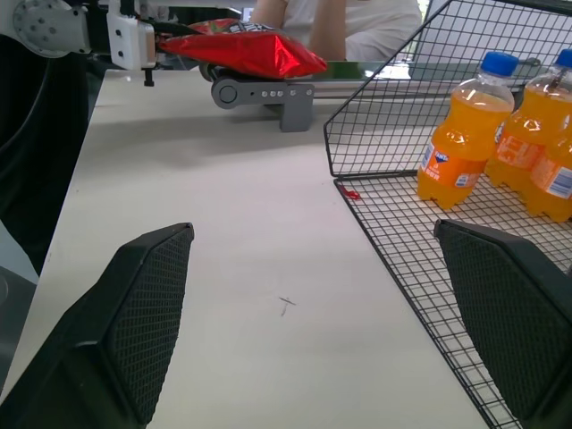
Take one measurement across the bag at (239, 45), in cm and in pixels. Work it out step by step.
Real size ≈ 17.7 cm
Opposite edges: (188, 35), (326, 64)
Size in the image = √((326 − 188)² + (64 − 35)²) = 141 px
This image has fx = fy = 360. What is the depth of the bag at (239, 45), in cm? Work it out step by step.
Distance = focal length × real size / size in the image = 360 × 17.7 / 141 = 45.2 cm
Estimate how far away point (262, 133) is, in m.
0.497
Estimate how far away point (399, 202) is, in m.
0.398
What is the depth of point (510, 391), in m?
0.070
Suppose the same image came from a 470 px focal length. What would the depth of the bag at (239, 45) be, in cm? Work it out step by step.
Distance = focal length × real size / size in the image = 470 × 17.7 / 141 = 59.0 cm
